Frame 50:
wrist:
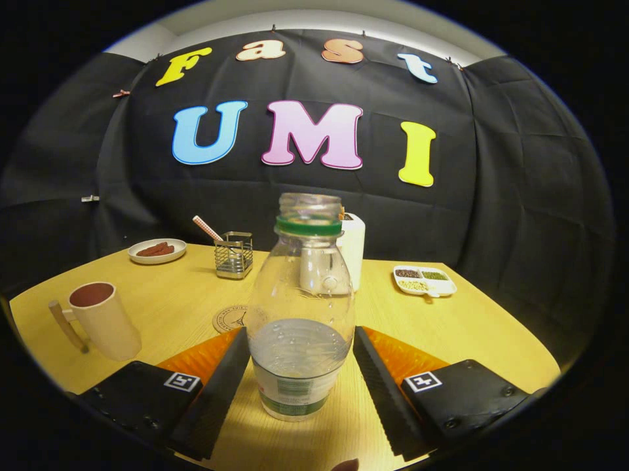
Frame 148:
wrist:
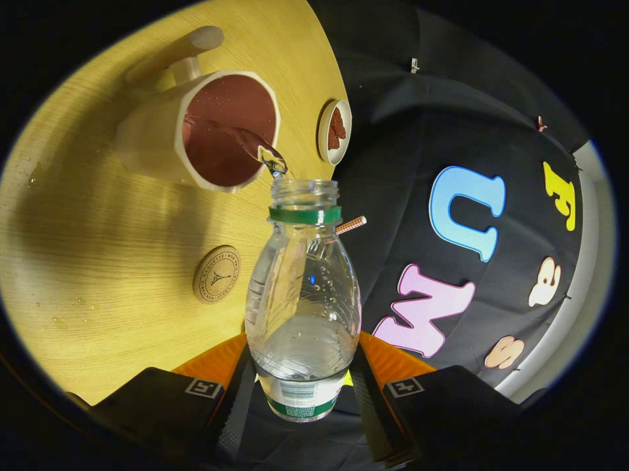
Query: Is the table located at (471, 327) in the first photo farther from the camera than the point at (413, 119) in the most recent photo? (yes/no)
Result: No.
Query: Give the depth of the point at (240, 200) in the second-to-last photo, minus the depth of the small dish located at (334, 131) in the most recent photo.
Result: 186 mm.
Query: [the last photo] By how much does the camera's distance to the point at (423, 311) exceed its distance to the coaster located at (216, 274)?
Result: 316 mm.
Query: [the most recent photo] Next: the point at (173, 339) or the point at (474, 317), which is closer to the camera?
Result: The point at (173, 339).
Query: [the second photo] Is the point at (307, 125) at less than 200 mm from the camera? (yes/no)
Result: No.
